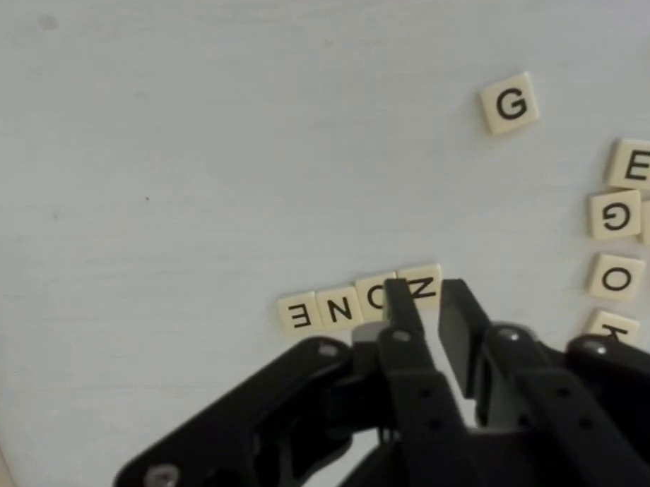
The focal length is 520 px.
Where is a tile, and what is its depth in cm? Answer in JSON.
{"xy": [508, 97], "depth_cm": 20.1}
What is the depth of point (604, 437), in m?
0.085
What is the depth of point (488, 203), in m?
0.219
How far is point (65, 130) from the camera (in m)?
0.224
